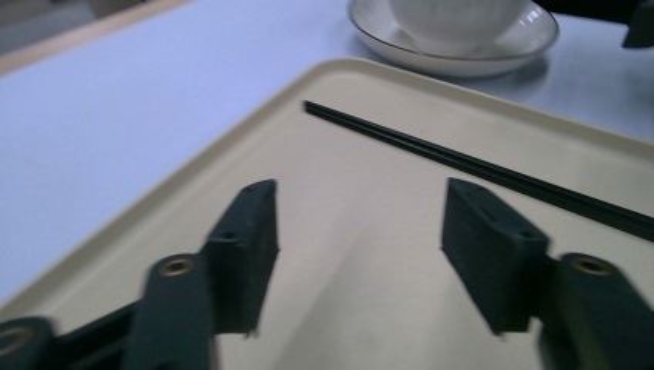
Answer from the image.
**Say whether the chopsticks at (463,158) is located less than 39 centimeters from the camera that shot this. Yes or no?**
yes

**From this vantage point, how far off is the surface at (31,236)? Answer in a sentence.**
The camera depth at the surface at (31,236) is 17.4 centimeters.

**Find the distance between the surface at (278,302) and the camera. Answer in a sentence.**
The surface at (278,302) appears at a camera distance of 14.9 centimeters.

